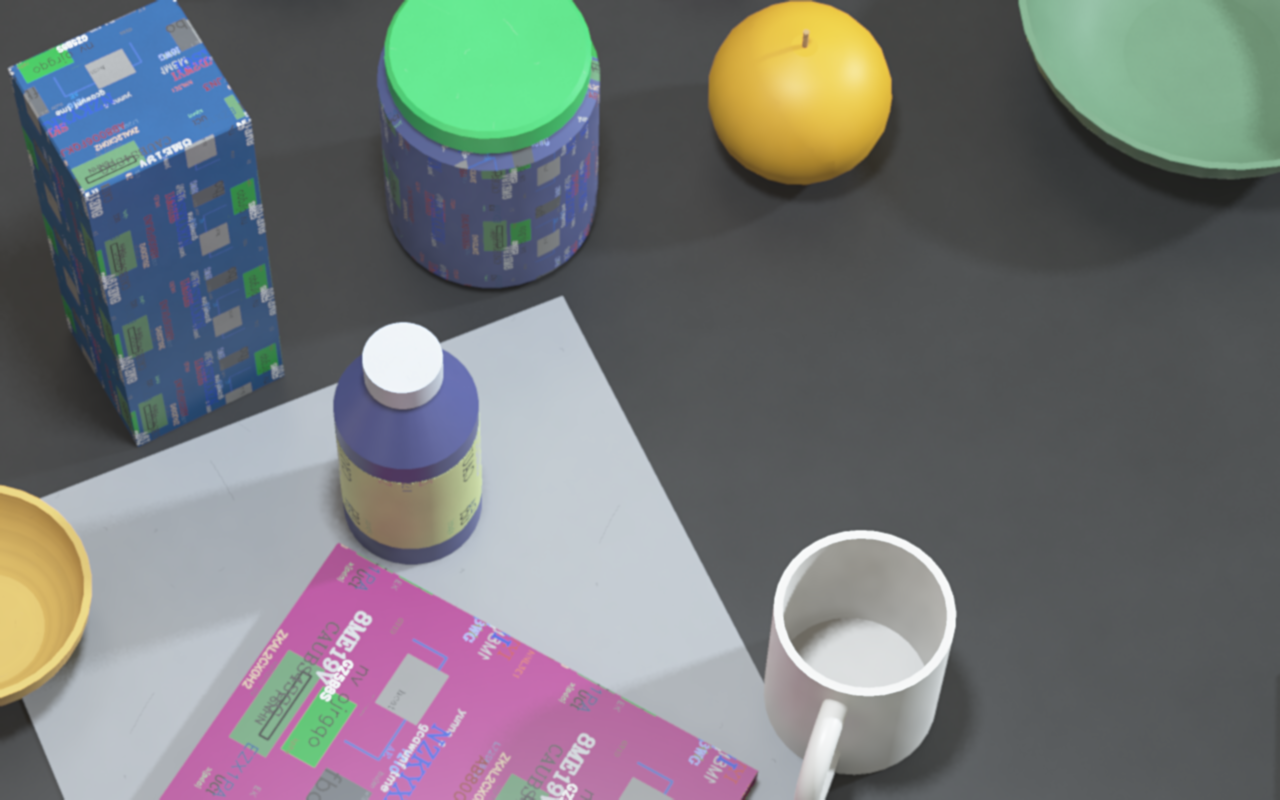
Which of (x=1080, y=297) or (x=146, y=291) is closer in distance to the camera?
(x=146, y=291)

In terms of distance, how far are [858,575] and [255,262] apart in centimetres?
26.5

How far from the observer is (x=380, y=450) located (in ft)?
4.560

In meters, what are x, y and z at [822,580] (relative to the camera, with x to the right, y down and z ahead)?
(0.071, 0.070, 1.418)

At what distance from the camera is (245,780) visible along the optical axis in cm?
140.9

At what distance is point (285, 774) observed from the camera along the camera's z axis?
1.411 metres

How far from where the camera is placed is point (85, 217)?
1.338 m

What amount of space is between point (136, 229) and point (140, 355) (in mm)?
90

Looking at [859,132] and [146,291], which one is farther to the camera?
[859,132]

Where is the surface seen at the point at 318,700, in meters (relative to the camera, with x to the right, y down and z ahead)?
(-0.126, 0.118, 1.426)

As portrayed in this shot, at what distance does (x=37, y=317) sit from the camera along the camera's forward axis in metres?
1.518

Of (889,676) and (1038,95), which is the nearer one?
(889,676)

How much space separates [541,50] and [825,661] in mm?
268

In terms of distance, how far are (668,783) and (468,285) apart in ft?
0.800

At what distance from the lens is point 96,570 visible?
146.2 cm

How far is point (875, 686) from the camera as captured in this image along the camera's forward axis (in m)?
1.441

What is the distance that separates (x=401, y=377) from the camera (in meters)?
1.369

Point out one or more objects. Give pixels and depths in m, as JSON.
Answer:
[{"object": "box", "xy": [152, 217], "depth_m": 1.353}, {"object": "bottle", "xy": [408, 447], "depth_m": 1.388}]
